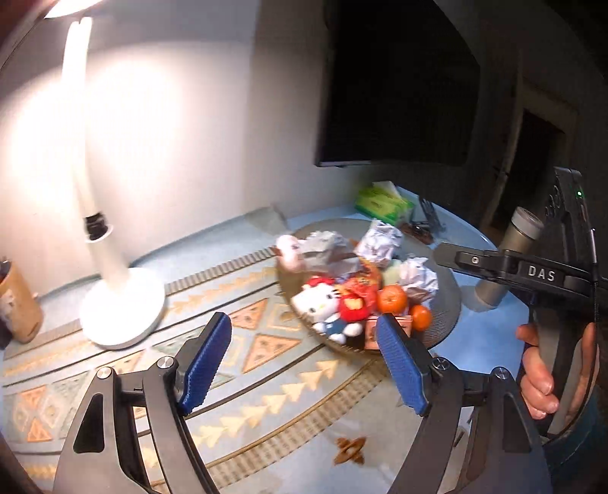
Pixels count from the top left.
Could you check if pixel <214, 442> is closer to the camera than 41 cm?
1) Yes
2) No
1
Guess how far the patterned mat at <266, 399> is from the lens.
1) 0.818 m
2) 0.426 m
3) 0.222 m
3
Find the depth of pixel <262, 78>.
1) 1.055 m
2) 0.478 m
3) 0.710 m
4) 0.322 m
4
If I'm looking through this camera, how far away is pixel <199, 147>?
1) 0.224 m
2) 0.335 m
2
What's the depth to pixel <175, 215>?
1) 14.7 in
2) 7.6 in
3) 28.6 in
1
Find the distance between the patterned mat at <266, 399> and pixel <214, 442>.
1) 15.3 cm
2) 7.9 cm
2
